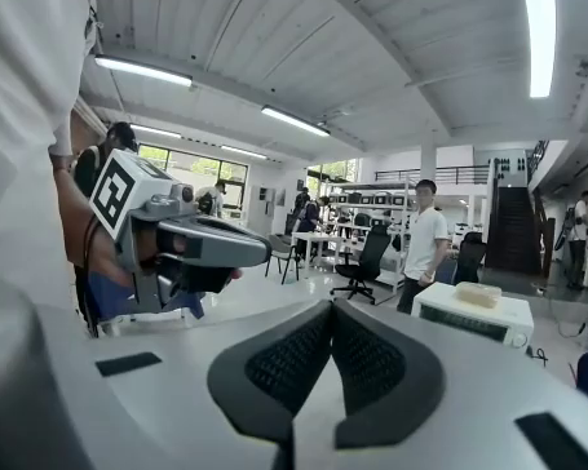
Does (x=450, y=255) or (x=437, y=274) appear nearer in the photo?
(x=437, y=274)

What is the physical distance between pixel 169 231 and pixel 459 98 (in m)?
3.194

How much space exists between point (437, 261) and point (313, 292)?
6.770 feet

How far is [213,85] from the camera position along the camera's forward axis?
7.351 ft

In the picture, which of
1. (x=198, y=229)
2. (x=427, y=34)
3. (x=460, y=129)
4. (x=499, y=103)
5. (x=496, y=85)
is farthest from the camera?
(x=460, y=129)

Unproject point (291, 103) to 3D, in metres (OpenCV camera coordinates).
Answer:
(-0.126, -2.142, 2.836)

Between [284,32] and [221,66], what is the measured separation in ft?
3.544

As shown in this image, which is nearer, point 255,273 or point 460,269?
point 460,269

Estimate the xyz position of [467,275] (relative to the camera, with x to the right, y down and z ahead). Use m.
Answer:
(2.358, 0.660, 2.068)

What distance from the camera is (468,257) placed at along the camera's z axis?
2.157 metres

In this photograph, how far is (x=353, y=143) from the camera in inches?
149.21

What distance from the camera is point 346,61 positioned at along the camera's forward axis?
162.9cm

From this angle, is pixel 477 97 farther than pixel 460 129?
No

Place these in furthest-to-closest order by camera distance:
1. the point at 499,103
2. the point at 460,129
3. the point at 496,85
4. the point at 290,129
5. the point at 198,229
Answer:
the point at 290,129 > the point at 460,129 > the point at 499,103 > the point at 496,85 > the point at 198,229

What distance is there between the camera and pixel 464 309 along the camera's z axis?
0.505 meters

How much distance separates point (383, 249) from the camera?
2652 mm

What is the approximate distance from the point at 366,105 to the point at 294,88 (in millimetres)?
1135

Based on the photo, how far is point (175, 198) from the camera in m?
0.219

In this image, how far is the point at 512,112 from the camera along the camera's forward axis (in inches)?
52.13

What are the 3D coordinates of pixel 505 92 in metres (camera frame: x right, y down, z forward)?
(2.464, -1.689, 1.084)

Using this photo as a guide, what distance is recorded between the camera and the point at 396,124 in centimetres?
280.3

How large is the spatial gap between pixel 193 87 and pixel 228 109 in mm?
824

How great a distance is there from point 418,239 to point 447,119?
243.1cm
